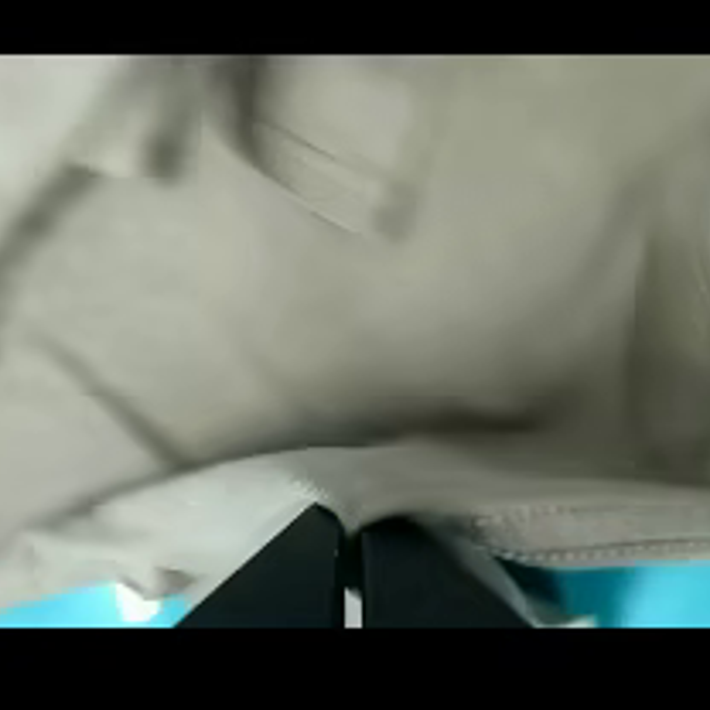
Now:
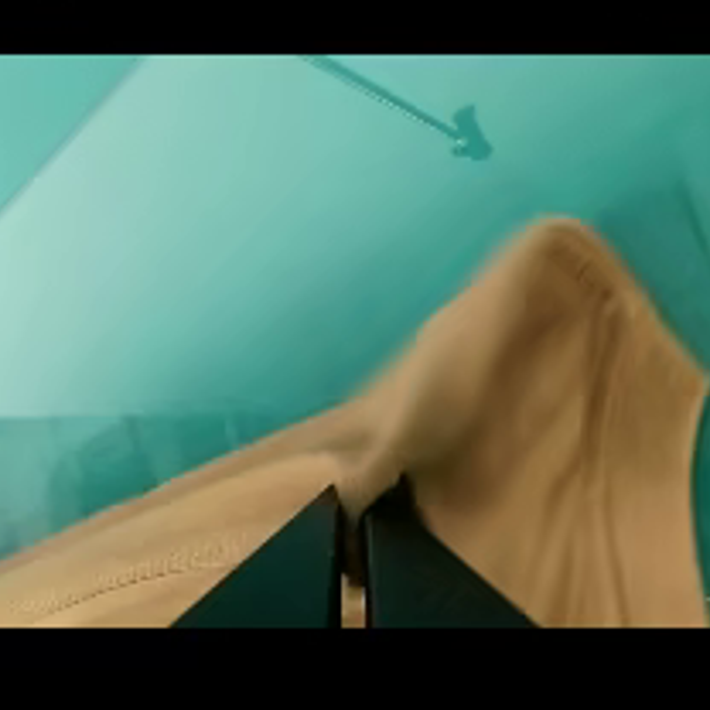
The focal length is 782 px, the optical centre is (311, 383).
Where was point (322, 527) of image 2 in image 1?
on the gripper
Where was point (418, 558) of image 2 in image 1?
on the gripper
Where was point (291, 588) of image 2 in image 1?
on the gripper
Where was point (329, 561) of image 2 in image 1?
on the gripper
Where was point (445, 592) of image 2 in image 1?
on the gripper
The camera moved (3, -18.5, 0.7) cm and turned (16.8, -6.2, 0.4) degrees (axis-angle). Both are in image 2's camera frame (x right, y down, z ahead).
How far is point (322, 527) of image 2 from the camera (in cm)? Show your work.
In image 1: it moves with the camera, so can't triangulate
Estimated depth ≈ 14.1 cm
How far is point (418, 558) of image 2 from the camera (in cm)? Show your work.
In image 1: it moves with the camera, so can't triangulate
Estimated depth ≈ 12.8 cm
